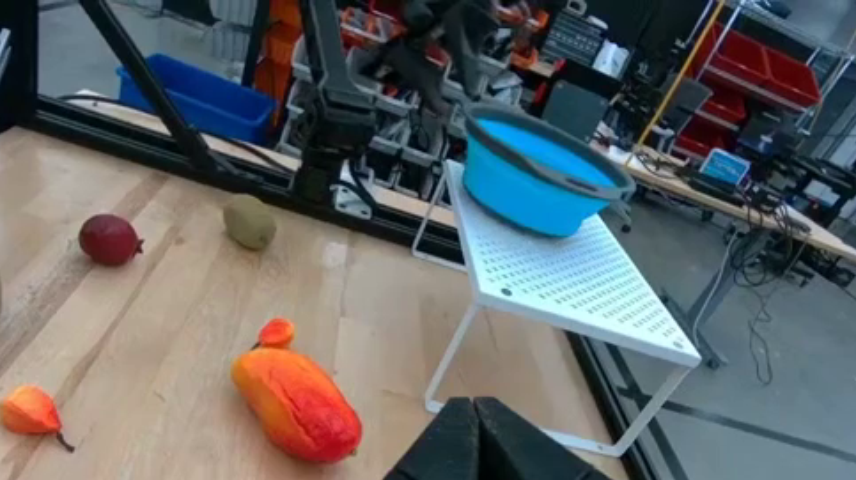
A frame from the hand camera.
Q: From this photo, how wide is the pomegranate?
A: About 0.045 meters
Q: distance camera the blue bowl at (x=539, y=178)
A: About 0.536 meters
